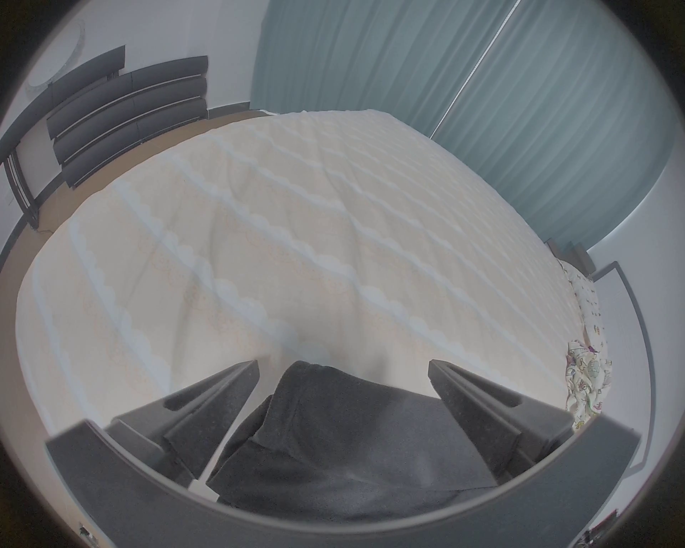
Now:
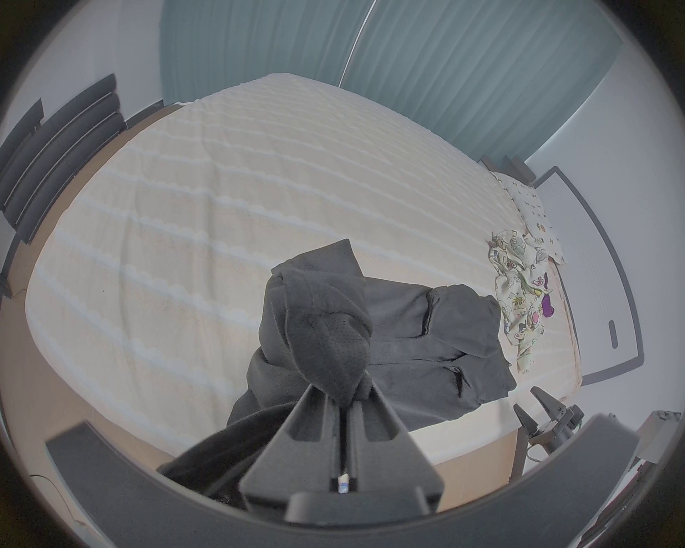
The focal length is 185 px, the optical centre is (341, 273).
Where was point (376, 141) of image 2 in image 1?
[491, 225]
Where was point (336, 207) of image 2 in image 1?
[487, 329]
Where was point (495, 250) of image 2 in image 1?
[572, 369]
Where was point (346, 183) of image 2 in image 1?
[489, 290]
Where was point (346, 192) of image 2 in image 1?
[491, 305]
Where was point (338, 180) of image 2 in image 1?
[482, 285]
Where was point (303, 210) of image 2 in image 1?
[463, 333]
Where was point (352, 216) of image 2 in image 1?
[498, 342]
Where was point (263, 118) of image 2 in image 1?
[389, 164]
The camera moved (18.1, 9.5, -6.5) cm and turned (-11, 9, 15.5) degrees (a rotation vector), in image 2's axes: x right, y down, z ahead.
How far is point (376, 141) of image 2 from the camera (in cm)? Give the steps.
Match in image 1: (491, 225)
Lens distortion: too large to triangulate
Depth ≈ 49.9 cm
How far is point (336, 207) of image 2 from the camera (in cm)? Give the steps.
Match in image 1: (487, 329)
Lens distortion: too large to triangulate
Depth ≈ 30.7 cm
